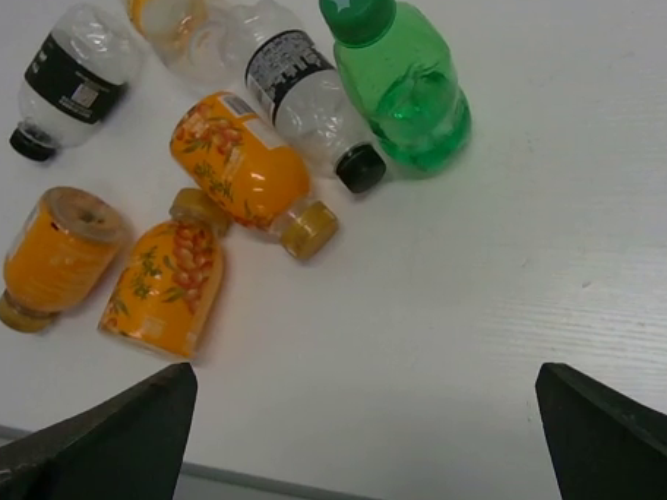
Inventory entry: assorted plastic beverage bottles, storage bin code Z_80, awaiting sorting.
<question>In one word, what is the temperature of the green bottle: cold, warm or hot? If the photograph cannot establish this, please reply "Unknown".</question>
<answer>Unknown</answer>
<question>Quick check: how far is the green bottle seen at (401, 78) from the spot at (334, 110)?</question>
<answer>10.0 centimetres</answer>
<question>Would you say the spot at (44, 154) lies more than 26 centimetres from where the camera is?</question>
<answer>Yes</answer>
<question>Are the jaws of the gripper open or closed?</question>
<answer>They are open.</answer>
<question>Depth of the green bottle seen at (401, 78) from the viewer?</question>
<answer>28.7 centimetres</answer>
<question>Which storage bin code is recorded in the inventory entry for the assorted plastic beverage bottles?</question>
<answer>The recorded storage bin code is Z_80.</answer>
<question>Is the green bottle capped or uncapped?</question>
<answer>It is capped.</answer>
<question>How far away does the spot at (16, 253) sit from the point where this was shot?</question>
<answer>43.5 centimetres</answer>
